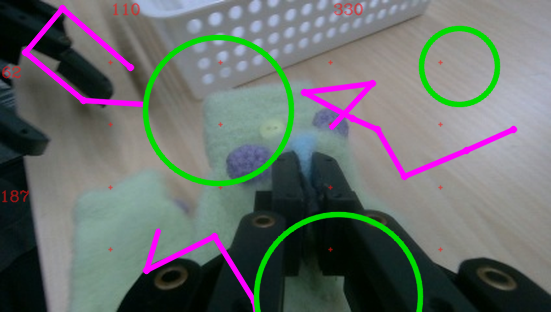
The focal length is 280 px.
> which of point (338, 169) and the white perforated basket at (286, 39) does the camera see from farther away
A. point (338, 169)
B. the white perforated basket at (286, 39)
B. the white perforated basket at (286, 39)
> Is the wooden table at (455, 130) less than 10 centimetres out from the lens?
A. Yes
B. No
B. No
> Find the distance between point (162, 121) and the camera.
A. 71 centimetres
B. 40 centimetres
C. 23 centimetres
C. 23 centimetres
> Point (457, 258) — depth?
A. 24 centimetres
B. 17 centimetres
B. 17 centimetres
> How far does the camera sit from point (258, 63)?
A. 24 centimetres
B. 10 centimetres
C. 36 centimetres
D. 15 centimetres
A. 24 centimetres
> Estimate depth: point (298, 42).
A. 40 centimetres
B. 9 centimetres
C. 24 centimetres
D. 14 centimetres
C. 24 centimetres
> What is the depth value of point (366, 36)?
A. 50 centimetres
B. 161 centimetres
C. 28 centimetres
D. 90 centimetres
C. 28 centimetres
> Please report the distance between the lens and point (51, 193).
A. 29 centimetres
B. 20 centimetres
B. 20 centimetres
